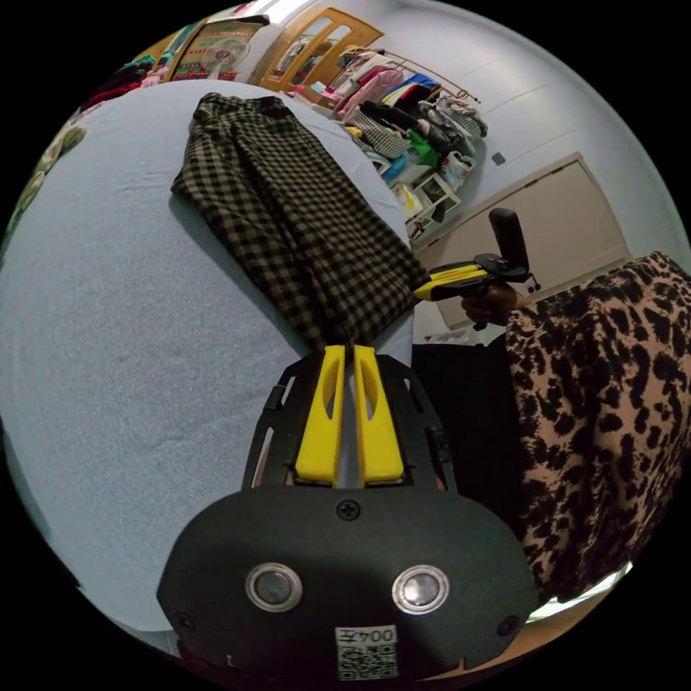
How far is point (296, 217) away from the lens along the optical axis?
0.203 meters

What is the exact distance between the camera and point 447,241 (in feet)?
6.502

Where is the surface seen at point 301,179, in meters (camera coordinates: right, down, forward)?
(-0.077, -0.286, 0.259)

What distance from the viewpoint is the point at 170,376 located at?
5.12 inches

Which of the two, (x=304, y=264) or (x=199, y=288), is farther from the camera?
(x=304, y=264)

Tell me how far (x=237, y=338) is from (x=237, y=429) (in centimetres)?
8.1

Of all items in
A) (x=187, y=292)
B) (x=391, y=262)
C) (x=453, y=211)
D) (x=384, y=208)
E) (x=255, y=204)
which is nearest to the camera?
(x=187, y=292)

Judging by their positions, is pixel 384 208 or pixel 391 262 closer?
pixel 391 262

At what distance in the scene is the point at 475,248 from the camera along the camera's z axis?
180.1cm

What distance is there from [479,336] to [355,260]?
1.590m

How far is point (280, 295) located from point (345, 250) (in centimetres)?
11.9

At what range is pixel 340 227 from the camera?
27.3 centimetres

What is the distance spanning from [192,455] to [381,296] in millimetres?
267

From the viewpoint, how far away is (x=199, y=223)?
166 mm

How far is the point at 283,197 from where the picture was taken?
0.681 ft

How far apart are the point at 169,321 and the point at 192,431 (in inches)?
3.82

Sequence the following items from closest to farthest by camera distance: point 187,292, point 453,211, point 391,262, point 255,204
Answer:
point 187,292, point 255,204, point 391,262, point 453,211

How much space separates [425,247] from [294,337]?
2.563 meters

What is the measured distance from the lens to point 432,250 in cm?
214.7

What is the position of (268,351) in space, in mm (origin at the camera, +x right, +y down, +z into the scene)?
(-76, -1, 187)

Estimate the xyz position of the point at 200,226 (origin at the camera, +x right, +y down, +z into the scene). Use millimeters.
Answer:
(-165, -142, 166)

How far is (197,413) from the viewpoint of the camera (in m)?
0.137

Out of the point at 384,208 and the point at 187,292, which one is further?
the point at 384,208
